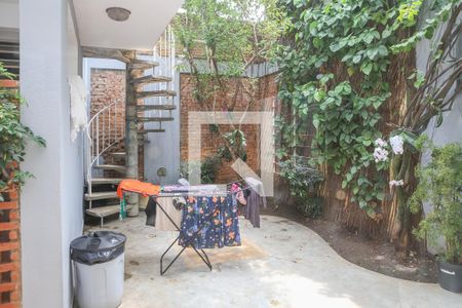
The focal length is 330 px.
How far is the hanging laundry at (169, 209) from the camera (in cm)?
360.5
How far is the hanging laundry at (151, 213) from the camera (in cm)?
370.3
